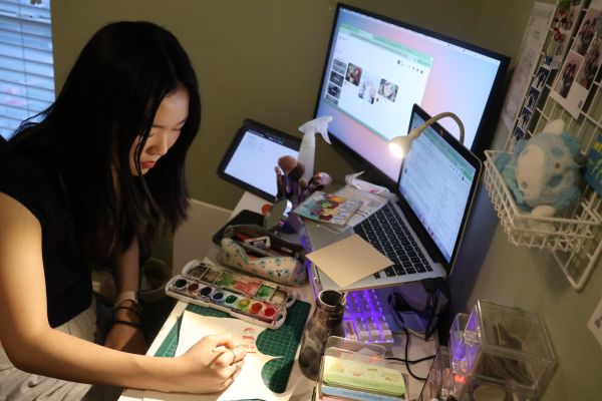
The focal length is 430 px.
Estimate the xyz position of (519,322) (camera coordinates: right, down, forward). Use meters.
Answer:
(0.34, 0.19, 0.68)

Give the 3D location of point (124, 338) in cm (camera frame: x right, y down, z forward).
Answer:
(-45, 35, 109)

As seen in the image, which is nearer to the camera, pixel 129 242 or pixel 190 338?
pixel 190 338

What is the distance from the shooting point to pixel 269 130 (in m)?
1.54

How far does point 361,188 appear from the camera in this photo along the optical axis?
1.37m

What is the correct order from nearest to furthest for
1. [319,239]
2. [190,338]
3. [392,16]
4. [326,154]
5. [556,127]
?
1. [556,127]
2. [190,338]
3. [319,239]
4. [392,16]
5. [326,154]

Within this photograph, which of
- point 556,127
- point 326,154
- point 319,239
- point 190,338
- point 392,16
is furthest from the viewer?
point 326,154

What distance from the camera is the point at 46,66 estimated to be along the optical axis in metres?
1.96

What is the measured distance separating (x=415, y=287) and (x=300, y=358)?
390mm

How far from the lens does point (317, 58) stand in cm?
154

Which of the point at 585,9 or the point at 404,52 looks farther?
the point at 404,52

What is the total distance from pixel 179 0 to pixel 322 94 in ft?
2.06

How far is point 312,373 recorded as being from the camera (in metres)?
0.84

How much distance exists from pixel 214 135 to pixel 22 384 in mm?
1105

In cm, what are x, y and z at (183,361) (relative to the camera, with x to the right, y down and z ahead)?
(-22, 30, 80)

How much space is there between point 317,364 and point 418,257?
1.13ft

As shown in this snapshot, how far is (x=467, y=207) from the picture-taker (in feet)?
2.73

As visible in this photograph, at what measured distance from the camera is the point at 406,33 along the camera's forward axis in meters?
1.18

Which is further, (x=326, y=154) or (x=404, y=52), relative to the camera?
(x=326, y=154)

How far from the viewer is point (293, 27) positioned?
1.51m

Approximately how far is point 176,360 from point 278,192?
0.62 metres

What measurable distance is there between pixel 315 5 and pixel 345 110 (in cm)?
38

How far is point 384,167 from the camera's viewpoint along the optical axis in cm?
133
